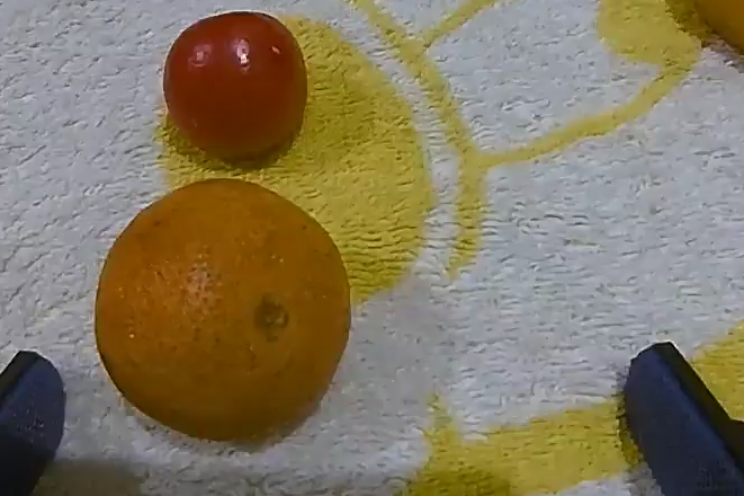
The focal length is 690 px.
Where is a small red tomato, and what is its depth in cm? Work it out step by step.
Position in the image: (234, 73)
Opposite edges: (235, 12), (235, 161)
Span in pixels = 161 - 12 = 149 px
True span ~ 2.9 cm
Depth = focal length * true span / span in pixels = 690 * 2.9 / 149 = 13.4 cm
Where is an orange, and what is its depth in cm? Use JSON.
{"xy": [222, 302], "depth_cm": 8.9}
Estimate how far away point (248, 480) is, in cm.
10.1
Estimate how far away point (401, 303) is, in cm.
12.0
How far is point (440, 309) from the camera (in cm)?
11.9
